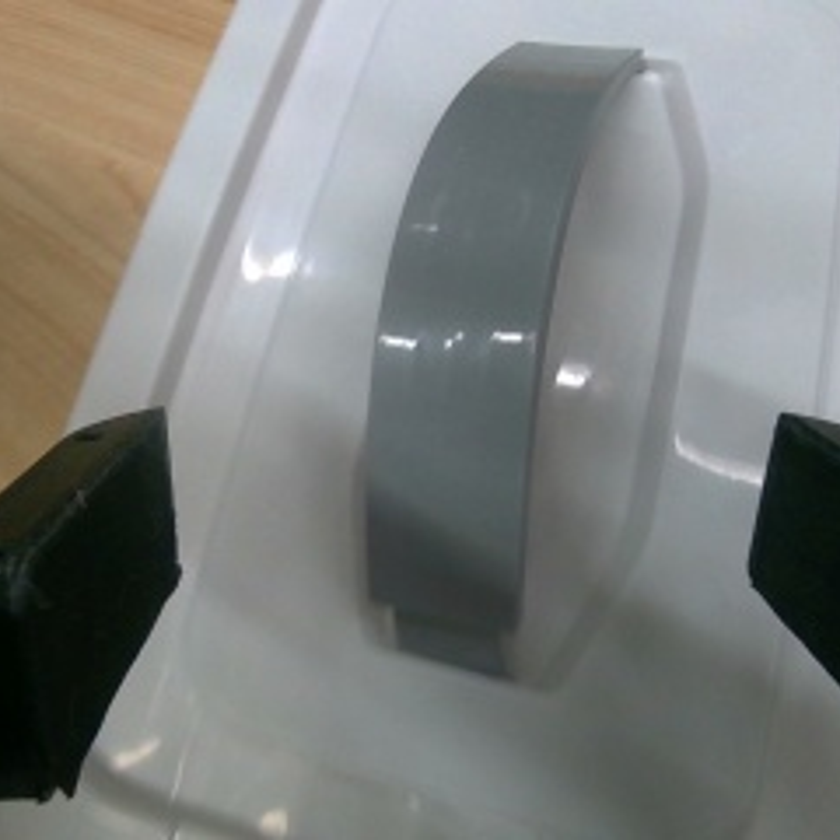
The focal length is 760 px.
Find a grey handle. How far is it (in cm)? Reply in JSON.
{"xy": [477, 246], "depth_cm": 10.6}
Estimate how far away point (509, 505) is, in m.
0.105
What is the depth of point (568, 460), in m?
0.143
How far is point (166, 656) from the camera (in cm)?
14.5
